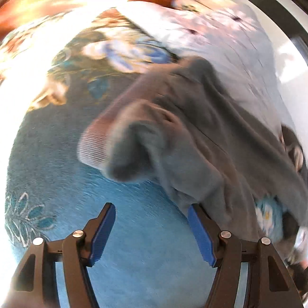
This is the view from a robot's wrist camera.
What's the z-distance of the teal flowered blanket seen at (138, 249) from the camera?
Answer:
152 mm or so.
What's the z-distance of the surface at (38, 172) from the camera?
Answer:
133 mm or so.
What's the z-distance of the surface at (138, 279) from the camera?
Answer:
137 mm or so.
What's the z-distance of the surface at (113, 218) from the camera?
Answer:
102 mm or so.
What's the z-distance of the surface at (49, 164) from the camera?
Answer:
143 mm or so.
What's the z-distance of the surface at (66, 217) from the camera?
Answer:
131 mm or so.
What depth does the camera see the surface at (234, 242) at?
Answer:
Maybe 60 mm.
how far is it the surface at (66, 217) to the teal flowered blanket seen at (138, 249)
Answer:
Straight line: 95 mm.
